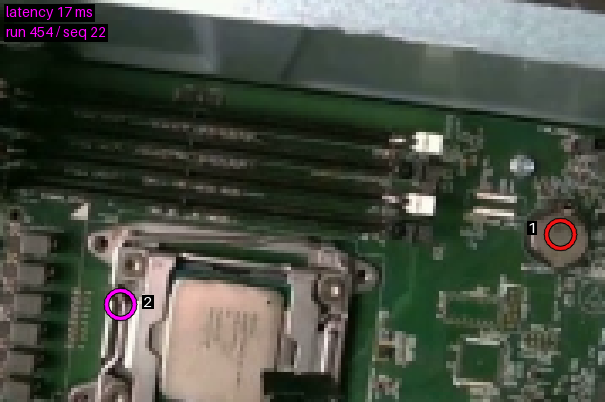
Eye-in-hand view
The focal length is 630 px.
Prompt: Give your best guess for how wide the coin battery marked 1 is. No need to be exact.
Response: 23 millimetres.

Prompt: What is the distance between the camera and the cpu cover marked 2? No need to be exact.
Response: 216 millimetres.

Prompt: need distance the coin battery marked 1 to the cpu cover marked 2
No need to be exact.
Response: 155 millimetres.

